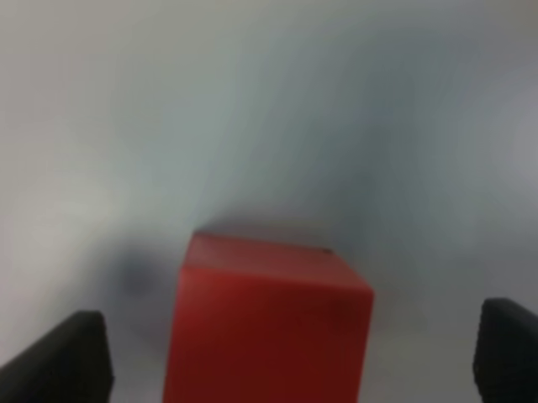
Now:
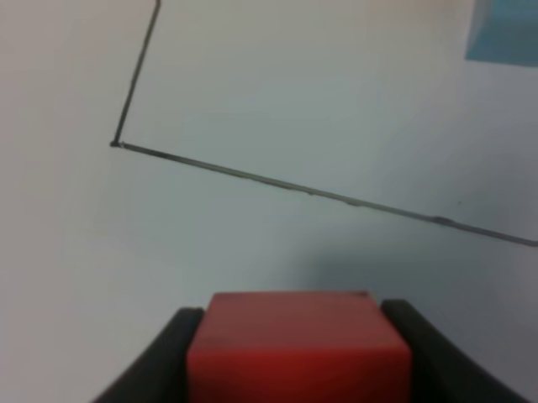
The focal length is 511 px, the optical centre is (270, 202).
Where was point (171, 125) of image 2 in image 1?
out of view
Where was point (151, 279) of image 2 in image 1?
out of view
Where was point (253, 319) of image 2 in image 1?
moved
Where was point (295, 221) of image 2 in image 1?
out of view
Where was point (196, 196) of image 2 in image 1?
out of view
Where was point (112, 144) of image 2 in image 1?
out of view
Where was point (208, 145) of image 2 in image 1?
out of view
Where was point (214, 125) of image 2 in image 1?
out of view
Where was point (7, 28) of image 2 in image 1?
out of view
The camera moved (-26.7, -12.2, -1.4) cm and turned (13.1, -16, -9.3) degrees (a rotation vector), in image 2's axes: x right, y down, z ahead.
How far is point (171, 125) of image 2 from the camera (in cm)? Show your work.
Match in image 1: out of view, so can't triangulate
Depth ≈ 23.9 cm
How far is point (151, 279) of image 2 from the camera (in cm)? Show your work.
Match in image 1: out of view, so can't triangulate
Depth ≈ 23.0 cm
